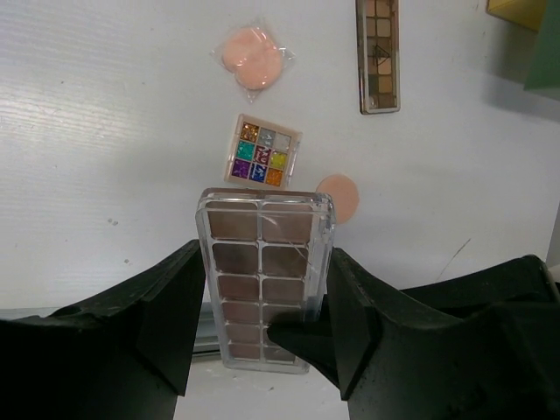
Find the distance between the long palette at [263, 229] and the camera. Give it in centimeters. Approximately 13.5 cm
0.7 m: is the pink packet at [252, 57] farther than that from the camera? No
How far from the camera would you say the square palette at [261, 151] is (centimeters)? Approximately 36.3 cm
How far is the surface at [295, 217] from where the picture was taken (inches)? Approximately 5.2 in
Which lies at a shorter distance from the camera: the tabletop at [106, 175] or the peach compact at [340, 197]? The tabletop
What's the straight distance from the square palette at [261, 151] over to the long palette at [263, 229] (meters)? Approximately 0.240 m
